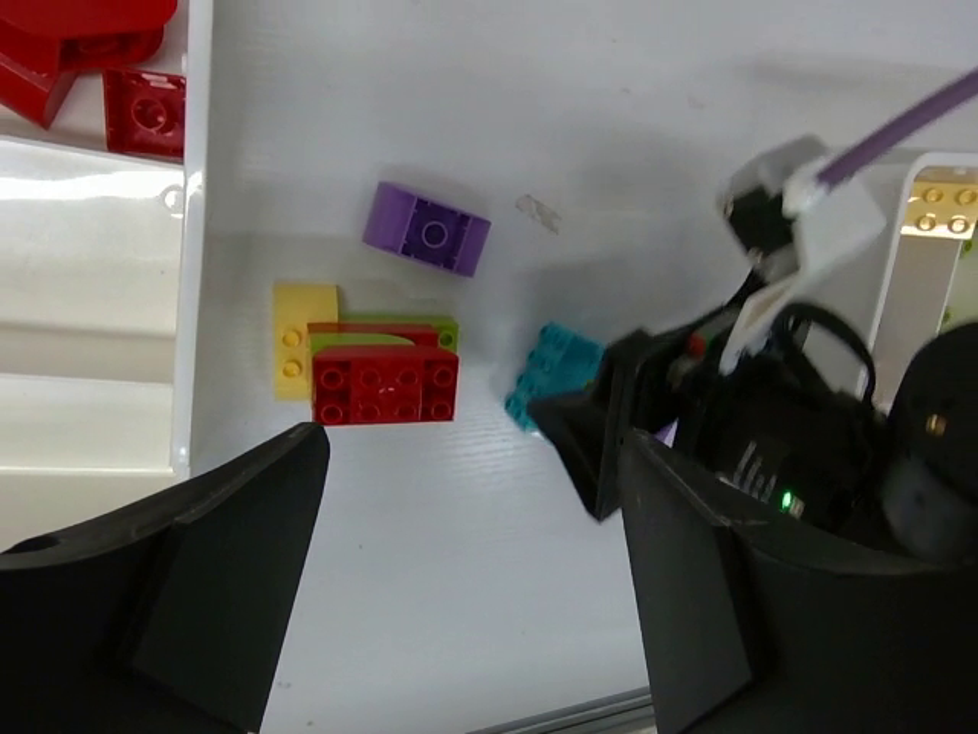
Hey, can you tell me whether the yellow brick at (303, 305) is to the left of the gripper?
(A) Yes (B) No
(A) Yes
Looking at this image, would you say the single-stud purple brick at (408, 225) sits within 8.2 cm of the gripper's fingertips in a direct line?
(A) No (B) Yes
(A) No
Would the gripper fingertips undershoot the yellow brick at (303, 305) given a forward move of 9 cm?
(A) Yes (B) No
(A) Yes
